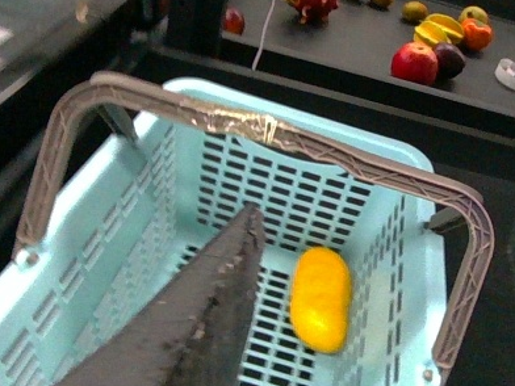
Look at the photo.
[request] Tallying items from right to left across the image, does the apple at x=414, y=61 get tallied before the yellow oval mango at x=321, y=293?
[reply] Yes
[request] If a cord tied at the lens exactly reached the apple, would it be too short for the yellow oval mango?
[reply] No
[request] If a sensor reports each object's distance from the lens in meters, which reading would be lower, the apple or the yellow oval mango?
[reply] The yellow oval mango
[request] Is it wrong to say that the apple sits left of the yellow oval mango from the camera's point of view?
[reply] Yes
